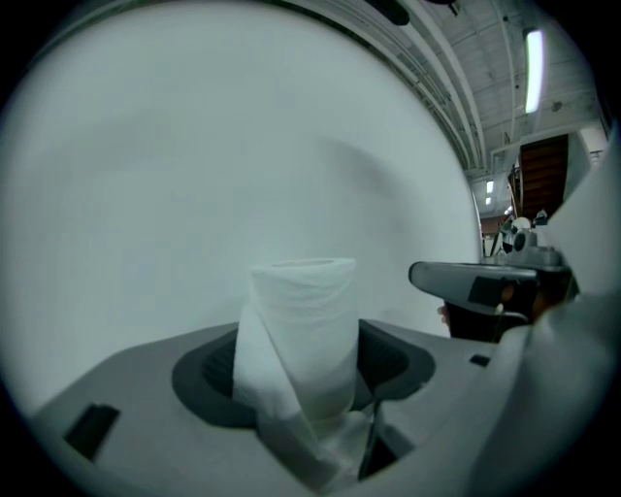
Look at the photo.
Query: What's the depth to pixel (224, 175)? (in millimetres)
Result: Approximately 118 millimetres.
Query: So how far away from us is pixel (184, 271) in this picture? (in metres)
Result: Roughly 0.099 metres from the viewpoint.
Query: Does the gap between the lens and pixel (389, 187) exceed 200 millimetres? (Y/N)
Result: Y
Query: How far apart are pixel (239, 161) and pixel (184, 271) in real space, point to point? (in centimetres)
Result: Around 11.3 centimetres.
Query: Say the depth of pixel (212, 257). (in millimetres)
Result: About 111 millimetres.
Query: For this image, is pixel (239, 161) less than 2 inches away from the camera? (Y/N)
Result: N
